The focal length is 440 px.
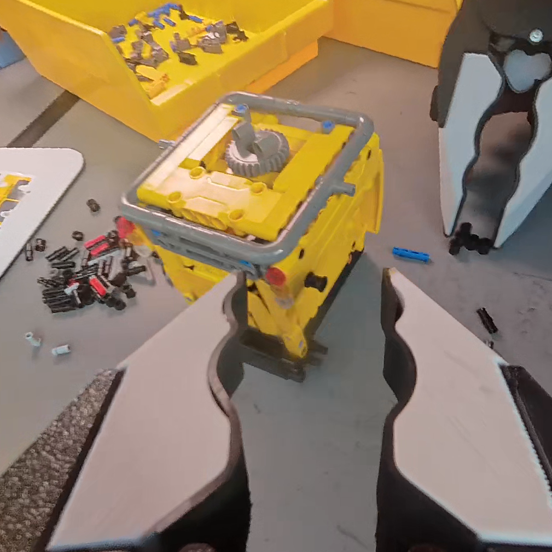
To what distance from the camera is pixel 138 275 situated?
1.056 ft

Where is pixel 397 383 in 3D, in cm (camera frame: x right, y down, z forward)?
(3.1, 2.8, 10.6)

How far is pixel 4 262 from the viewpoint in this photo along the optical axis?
0.354 m

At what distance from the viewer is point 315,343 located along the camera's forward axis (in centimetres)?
24.2

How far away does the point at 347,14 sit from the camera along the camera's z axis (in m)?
0.446

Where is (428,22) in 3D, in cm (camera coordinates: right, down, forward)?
(13.1, -21.0, 38.6)

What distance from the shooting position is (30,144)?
467mm

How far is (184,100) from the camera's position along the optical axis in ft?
1.232

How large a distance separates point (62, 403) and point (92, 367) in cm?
2.6

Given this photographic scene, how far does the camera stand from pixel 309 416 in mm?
227

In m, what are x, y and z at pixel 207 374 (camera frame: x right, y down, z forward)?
(-0.014, 0.021, 0.092)

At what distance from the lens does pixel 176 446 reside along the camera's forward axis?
0.076m

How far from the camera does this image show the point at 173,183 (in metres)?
0.202
